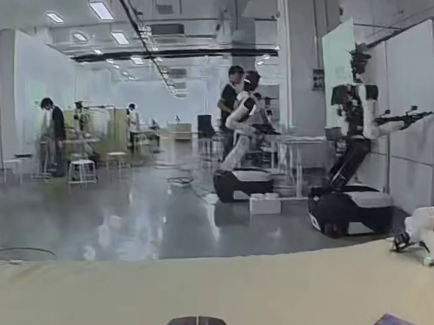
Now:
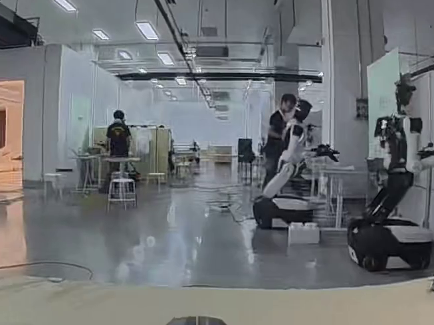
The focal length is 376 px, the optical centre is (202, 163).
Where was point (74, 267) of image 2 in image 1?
[39, 251]
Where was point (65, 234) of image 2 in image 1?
[28, 220]
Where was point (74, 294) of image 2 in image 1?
[35, 275]
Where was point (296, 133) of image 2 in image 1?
[247, 105]
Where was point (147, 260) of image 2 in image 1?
[112, 240]
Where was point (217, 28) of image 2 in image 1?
[172, 5]
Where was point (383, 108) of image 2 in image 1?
[339, 77]
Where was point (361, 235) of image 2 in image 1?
[322, 203]
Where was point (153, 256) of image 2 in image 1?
[118, 236]
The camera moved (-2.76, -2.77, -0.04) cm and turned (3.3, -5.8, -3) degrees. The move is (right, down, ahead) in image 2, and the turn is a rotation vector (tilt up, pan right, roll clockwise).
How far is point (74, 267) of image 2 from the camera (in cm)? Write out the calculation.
In image 1: (39, 251)
Lens distortion: too large to triangulate
Depth by eye: about 284.6 cm
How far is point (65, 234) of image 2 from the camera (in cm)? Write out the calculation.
In image 1: (28, 220)
Lens distortion: too large to triangulate
Depth by eye: about 393.6 cm
